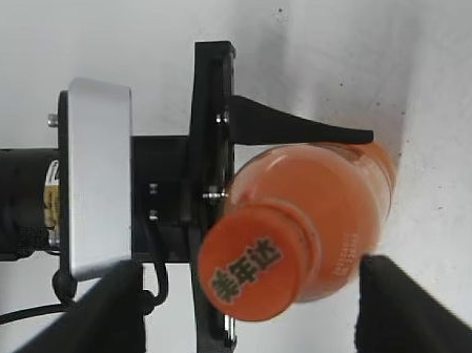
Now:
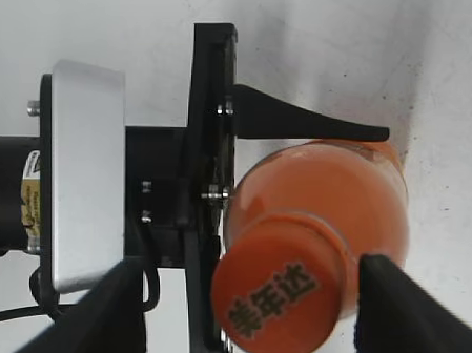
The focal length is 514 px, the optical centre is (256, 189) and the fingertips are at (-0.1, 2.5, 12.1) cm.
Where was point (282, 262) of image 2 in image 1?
[253, 238]
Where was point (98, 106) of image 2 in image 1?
[107, 117]
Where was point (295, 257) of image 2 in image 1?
[264, 234]
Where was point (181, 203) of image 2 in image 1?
[184, 202]
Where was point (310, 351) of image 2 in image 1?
[280, 311]
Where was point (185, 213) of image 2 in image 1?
[188, 211]
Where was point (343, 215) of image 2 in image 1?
[316, 204]
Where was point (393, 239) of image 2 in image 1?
[364, 226]
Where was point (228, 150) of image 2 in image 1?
[228, 155]
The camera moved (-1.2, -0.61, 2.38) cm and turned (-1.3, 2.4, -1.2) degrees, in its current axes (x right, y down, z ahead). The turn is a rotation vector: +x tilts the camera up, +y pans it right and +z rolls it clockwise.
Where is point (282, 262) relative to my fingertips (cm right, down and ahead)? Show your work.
Match in image 1: (253, 238)
Lens distortion: small
Corrected for the turn = (253, 238) rotated by (1.3, -2.4, 1.2) degrees = (231, 226)
Shift in x = 231 - 282 = -51 px
Pixels from centre = 231 - 256 = -25 px
Depth = (focal length × move right - pixels from centre × move ahead) / shift = (514 × (-1.2) - (-25) × 2.38) / (-51) = (-616.8 - (-59.5)) / (-51) = -557.3 / (-51) = 10.9 cm
Right of the camera = (x - centre x) × depth / focal length = (282 - 256) × 10.9 / 514 = 0.6 cm
Down from the camera = (y - centre y) × depth / focal length = (262 - 189) × 10.9 / 514 = 1.5 cm
Offset = (right, down, depth) - fingertips = (0.6, 1.5, 10.9) - (-0.1, 2.5, 12.1) = (0.7, -1.0, -1.2) cm
Would the fingertips close on that exact spot? maybe
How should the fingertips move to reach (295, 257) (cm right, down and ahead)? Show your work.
Match in image 1: (264, 234)
Lens distortion: small
Corrected for the turn = (264, 234) rotated by (1.3, -2.4, 1.2) degrees = (242, 222)
Shift in x = 242 - 295 = -53 px
Pixels from centre = 242 - 256 = -14 px
Depth = (focal length × move right - pixels from centre × move ahead) / shift = (514 × (-1.2) - (-14) × 2.38) / (-53) = (-616.8 - (-33.32)) / (-53) = -583.48 / (-53) = 11.0 cm
Right of the camera = (x - centre x) × depth / focal length = (295 - 256) × 11.0 / 514 = 0.8 cm
Down from the camera = (y - centre y) × depth / focal length = (257 - 189) × 11.0 / 514 = 1.5 cm
Offset = (right, down, depth) - fingertips = (0.8, 1.5, 11.0) - (-0.1, 2.5, 12.1) = (0.9, -1.0, -1.1) cm
Would the fingertips close on that exact spot? maybe
